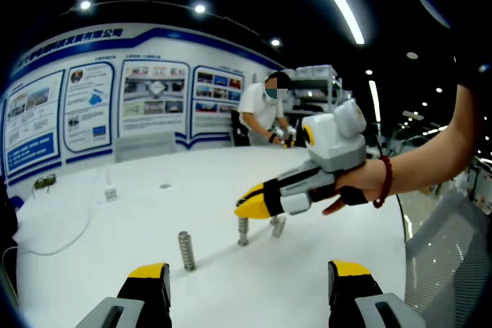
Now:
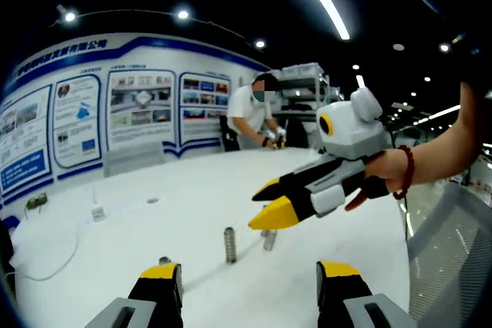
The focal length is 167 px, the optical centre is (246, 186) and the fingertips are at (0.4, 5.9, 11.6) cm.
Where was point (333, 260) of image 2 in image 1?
[344, 259]
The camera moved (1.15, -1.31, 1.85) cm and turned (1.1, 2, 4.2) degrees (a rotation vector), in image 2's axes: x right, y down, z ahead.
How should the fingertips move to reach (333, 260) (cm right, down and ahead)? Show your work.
In image 1: (344, 259)
Lens distortion: too large to triangulate
Depth by eye ≈ 21.4 cm
Right of the camera ≈ 13.4 cm
Down from the camera ≈ 11.4 cm
Offset = (right, down, depth) − fingertips = (13.4, 11.4, 21.4) − (0.4, 5.9, 11.6) = (13.0, 5.5, 9.8) cm
Between the fingers? no
